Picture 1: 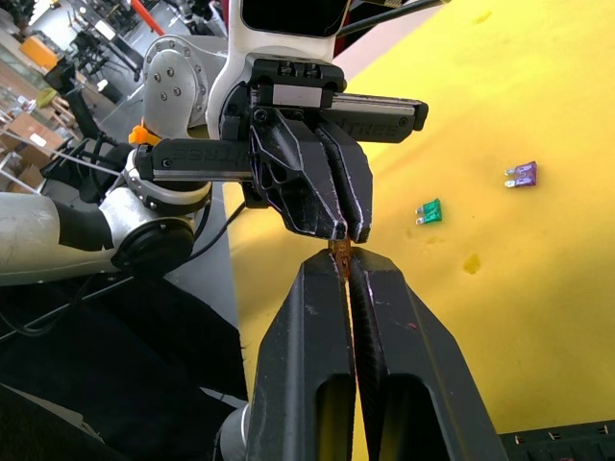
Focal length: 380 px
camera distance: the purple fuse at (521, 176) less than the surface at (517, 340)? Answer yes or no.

No.

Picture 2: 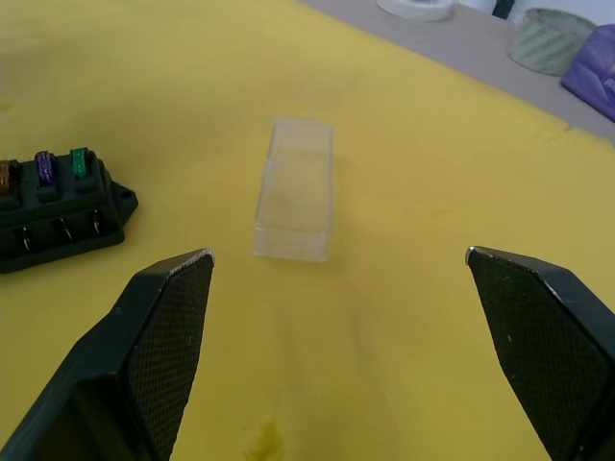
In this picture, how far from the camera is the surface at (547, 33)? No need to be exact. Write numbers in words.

Forty-one centimetres.

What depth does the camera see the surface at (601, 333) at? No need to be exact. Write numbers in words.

Six centimetres.

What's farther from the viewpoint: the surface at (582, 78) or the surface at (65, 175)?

The surface at (582, 78).

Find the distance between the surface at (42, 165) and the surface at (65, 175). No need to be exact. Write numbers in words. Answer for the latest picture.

One centimetre.

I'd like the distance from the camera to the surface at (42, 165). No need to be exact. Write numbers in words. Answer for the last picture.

Seventeen centimetres.

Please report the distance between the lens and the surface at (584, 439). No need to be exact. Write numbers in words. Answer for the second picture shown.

Six centimetres.

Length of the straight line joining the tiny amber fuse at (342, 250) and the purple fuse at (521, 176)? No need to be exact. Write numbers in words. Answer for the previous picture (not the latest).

Twenty-one centimetres.

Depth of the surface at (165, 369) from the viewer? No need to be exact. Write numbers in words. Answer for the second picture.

Seven centimetres.

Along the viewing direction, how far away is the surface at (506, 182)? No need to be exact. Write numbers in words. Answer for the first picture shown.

Twenty-five centimetres.

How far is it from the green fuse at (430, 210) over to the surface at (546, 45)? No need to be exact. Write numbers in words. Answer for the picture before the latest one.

Eighteen centimetres.

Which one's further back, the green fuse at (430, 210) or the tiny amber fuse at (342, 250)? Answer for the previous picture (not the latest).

The green fuse.

